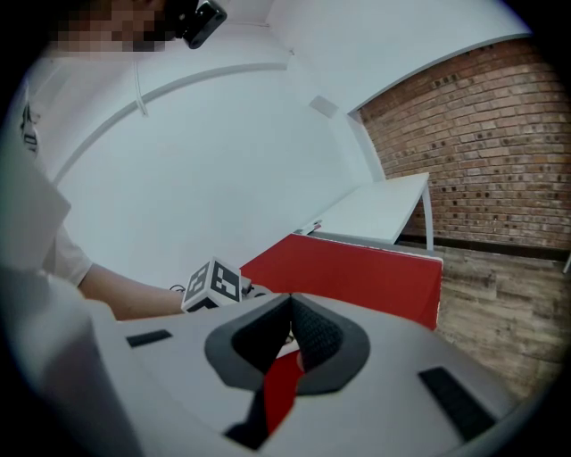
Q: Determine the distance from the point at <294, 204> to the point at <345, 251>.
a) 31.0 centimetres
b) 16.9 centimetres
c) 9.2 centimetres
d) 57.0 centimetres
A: d
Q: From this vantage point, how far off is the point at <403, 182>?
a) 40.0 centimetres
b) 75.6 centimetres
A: b
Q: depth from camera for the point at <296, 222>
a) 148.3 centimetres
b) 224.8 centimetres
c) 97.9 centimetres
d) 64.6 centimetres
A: c
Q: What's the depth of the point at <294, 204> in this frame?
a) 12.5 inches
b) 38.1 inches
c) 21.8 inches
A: b
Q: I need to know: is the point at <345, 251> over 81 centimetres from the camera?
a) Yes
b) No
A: b
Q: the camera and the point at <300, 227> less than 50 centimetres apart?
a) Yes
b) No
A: b
